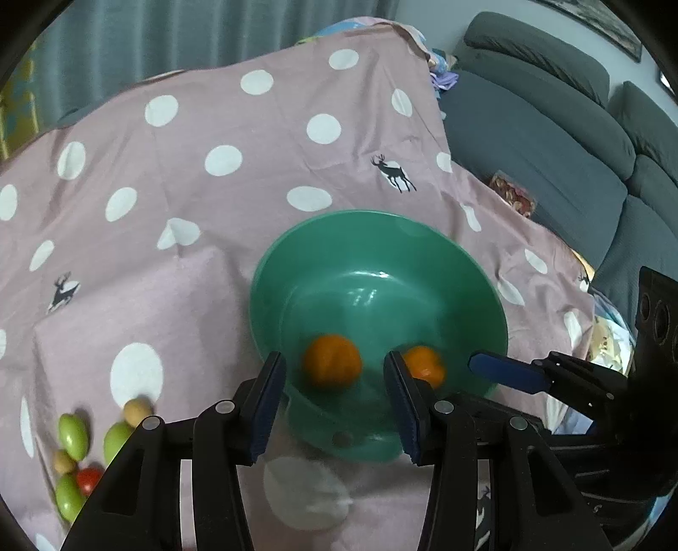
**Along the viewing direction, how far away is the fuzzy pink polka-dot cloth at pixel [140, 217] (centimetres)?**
30.4 cm.

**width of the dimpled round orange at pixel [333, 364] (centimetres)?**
4.6 cm.

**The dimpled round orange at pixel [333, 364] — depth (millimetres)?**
188 mm.

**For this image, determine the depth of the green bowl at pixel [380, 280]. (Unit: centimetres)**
28.2 cm.

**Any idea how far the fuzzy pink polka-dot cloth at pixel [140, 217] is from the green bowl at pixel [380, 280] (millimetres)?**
362 mm.

